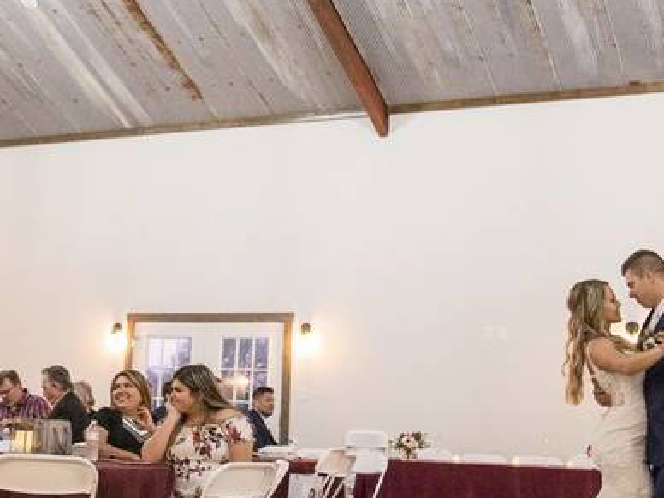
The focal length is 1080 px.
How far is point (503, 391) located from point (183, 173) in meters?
4.08

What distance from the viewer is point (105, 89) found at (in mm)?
11111

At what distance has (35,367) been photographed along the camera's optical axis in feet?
38.8

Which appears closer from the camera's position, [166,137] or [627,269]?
[627,269]

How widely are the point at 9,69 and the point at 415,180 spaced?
4.38 meters

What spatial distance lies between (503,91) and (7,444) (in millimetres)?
6281

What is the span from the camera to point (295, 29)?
971 cm

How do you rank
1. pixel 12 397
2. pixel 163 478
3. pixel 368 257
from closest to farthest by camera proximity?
1. pixel 163 478
2. pixel 12 397
3. pixel 368 257

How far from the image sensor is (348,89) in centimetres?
1050

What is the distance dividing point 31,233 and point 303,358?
3674 mm

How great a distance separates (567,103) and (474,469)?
3563 millimetres

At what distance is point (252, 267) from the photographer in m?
11.1

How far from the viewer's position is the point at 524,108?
402 inches

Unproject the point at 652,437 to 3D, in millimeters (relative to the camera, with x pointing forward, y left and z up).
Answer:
(4704, -1347, -783)

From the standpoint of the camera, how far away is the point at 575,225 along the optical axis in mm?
9878

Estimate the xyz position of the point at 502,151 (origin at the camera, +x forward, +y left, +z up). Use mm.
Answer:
(10240, -1604, 935)

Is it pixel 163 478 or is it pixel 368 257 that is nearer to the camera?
pixel 163 478

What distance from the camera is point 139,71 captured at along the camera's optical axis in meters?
10.7

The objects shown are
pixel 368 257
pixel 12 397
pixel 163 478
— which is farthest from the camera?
pixel 368 257

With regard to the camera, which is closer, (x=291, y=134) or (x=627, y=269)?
(x=627, y=269)

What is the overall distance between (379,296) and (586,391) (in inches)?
83.2

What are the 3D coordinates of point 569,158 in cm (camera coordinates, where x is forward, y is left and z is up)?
(998, -217, 85)

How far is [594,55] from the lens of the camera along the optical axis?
31.1ft
